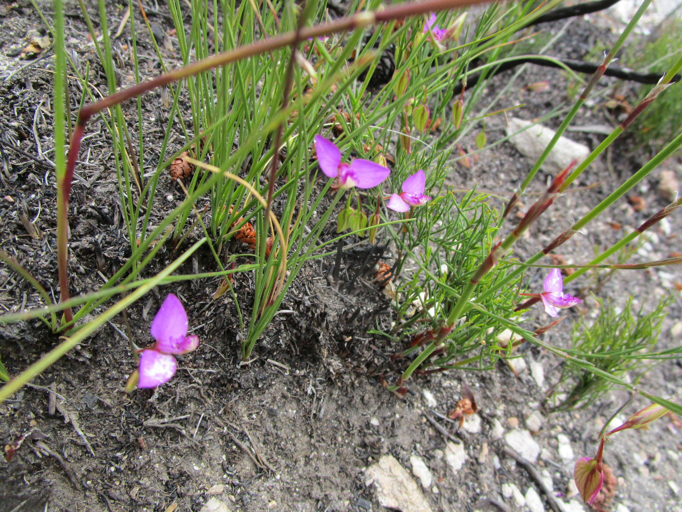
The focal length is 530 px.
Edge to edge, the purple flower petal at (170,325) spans 10 mm.
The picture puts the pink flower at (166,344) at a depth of 151 mm.
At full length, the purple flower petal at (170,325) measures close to 17 mm.
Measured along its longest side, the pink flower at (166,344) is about 26 mm.
